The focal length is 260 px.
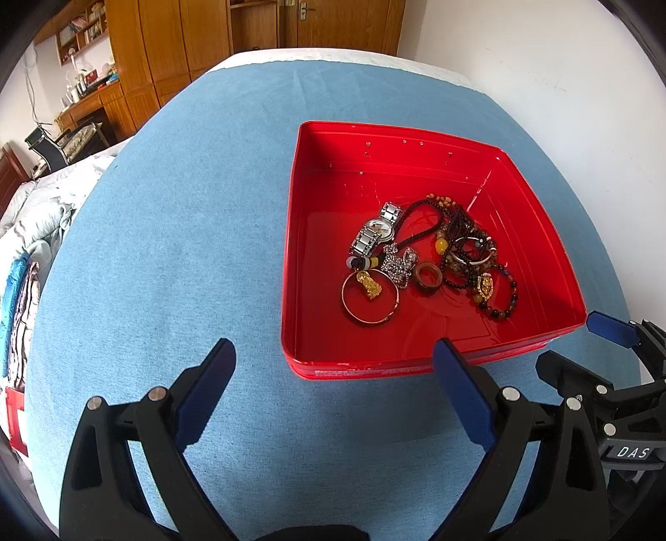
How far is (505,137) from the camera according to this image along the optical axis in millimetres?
463

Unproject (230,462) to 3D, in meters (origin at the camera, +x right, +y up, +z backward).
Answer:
(-0.079, -0.141, -0.146)

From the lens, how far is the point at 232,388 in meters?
0.177

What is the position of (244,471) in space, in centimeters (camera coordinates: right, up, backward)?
(-6.8, -14.6, -14.4)

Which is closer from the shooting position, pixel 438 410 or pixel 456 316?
pixel 438 410

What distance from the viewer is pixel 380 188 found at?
293mm

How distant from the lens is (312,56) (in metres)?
0.650

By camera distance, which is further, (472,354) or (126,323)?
(126,323)

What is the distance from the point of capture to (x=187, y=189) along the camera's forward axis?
11.05 inches

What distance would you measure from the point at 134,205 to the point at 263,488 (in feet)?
1.193

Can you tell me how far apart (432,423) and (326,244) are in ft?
0.618

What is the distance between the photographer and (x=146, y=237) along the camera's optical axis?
0.791ft

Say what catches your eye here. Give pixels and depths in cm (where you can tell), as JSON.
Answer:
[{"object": "red tray", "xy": [537, 217], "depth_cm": 20.0}, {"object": "bead bracelet", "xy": [499, 301]}, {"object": "blue cloth", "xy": [166, 232], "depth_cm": 24.6}, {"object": "silver watch", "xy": [376, 231], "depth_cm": 23.8}, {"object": "brown ring", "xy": [428, 277]}, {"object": "gold bangle", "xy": [370, 306]}]

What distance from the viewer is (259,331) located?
202 millimetres

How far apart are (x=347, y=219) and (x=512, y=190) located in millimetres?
197

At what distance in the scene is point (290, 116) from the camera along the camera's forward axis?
1.243ft

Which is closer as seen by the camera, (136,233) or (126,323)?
(126,323)

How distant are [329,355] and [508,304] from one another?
189 millimetres
